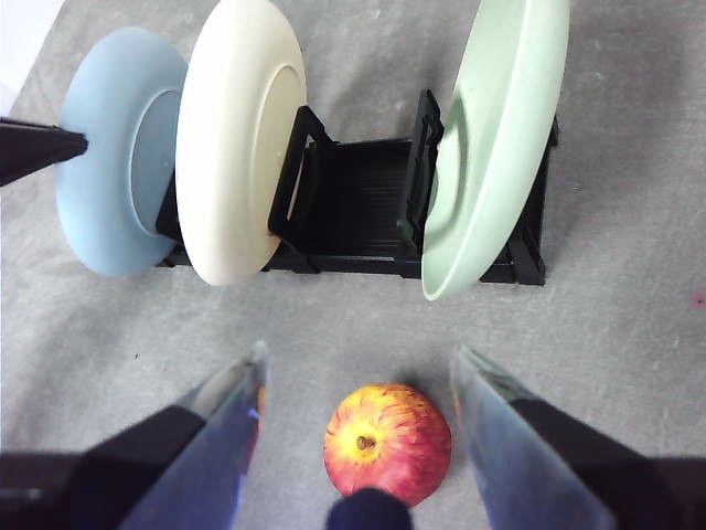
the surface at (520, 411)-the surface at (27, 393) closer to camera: The surface at (520, 411).
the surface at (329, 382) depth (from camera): 372 mm.
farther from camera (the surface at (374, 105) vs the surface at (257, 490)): The surface at (374, 105).
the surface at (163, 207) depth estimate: 403 mm.
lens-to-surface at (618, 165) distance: 332 mm.
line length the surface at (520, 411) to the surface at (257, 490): 323 mm.
